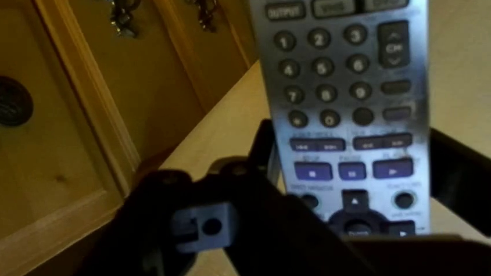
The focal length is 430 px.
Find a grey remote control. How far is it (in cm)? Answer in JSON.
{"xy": [338, 66], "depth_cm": 13.2}
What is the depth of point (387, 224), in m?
0.15
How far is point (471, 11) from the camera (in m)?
0.23
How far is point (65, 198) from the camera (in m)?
0.28
